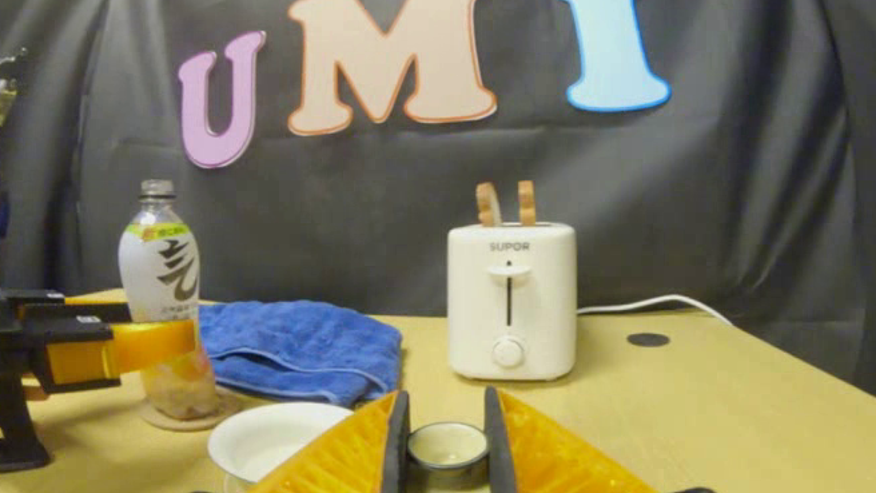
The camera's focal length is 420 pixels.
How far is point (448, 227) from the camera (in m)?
0.714
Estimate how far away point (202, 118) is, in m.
0.801
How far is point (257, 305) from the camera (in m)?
0.507
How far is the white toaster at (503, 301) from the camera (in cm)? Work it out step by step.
True size ≈ 12.8 cm
Opposite edges: (448, 301), (576, 301)
Size in the image = 576 - 448 = 128 px
Depth = focal length × true size / size in the image = 420 × 12.8 / 128 = 42.0 cm
